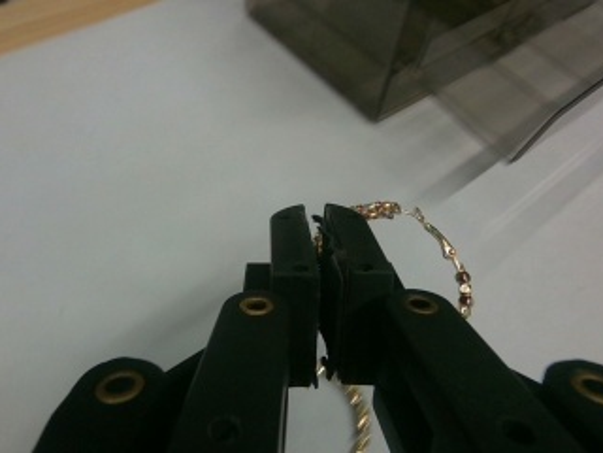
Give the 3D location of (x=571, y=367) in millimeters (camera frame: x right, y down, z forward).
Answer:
(41, 21, 65)

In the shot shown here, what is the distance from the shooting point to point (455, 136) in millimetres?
241

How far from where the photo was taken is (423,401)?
0.202 feet

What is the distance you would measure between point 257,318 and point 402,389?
0.028m

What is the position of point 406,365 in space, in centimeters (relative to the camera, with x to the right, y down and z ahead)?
(1.7, 2.3, 6.8)

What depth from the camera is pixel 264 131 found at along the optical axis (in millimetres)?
230

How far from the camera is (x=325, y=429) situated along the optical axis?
0.501ft

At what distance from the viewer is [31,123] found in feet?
0.720

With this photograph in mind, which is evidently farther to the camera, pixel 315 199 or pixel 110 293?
pixel 315 199

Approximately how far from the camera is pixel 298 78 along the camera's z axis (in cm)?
25.7

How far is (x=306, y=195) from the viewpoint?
8.24 inches

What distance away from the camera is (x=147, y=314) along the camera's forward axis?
0.169 meters

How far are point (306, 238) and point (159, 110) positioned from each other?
0.177 metres

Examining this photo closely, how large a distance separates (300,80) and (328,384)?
7.10 inches

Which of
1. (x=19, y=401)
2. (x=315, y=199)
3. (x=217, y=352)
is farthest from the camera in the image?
(x=315, y=199)

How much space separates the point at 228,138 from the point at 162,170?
41 mm

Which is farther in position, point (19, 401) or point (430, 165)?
point (430, 165)
